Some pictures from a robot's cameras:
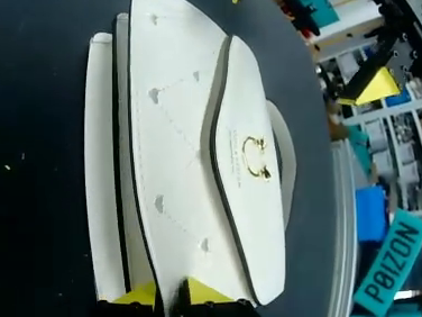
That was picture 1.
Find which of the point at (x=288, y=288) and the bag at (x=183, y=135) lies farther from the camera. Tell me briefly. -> I think the point at (x=288, y=288).
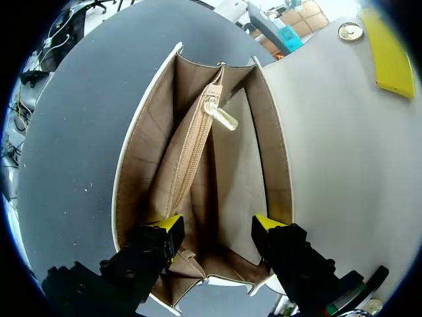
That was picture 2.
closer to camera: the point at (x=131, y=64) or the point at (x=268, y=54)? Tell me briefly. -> The point at (x=131, y=64) is nearer the lens.
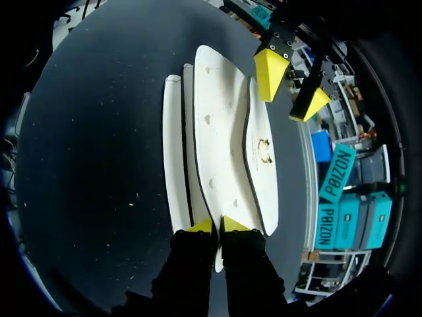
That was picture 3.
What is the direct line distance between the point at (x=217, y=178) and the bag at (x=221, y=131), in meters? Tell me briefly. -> Roughly 0.038 metres.
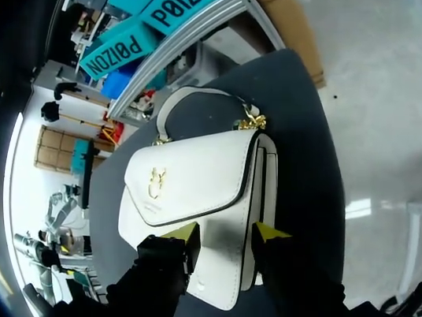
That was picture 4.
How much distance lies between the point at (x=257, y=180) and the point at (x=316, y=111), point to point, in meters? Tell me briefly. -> Somewhere around 0.084 metres.
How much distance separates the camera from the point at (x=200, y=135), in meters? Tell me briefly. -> 0.219 metres, roughly.
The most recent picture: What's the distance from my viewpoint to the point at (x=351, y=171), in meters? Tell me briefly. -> The depth is 0.621 metres.
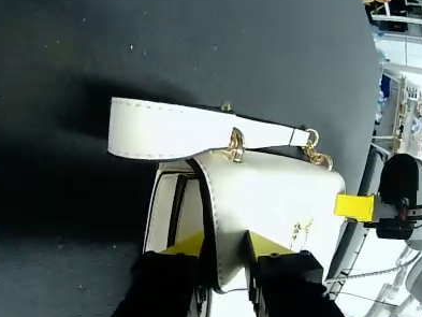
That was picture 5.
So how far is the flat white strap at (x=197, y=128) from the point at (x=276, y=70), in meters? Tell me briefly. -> That's roughly 0.102 metres.
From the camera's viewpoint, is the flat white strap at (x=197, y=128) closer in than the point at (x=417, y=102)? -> Yes.
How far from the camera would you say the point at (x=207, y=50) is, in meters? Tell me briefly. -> Roughly 0.119 metres from the viewpoint.
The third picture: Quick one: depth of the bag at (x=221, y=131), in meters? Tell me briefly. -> The depth is 0.114 metres.
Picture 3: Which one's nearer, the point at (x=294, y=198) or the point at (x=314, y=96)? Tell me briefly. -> The point at (x=314, y=96), it seems.
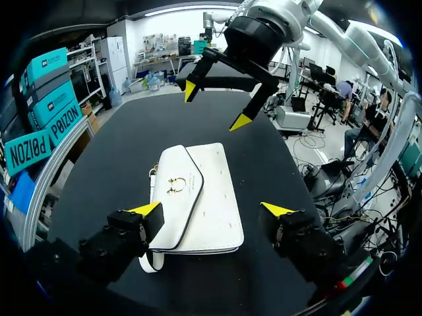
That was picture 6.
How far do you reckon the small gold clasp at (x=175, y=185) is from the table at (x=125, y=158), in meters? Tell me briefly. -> Best guess: 0.222 metres.
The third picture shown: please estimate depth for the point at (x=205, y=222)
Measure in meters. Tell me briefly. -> 0.094 metres from the camera.
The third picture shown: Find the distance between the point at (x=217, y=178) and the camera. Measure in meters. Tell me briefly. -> That's 0.107 metres.
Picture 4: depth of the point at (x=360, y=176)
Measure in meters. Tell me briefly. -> Looks like 0.577 metres.
